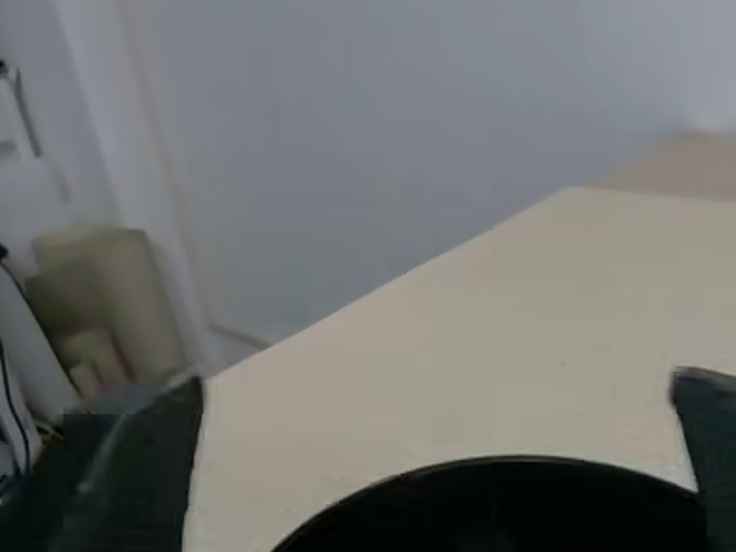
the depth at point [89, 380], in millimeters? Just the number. 1329
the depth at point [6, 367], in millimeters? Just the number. 1084
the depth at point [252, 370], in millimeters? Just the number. 427
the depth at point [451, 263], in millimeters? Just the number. 538
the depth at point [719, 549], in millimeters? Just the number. 86
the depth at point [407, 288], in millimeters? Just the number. 508
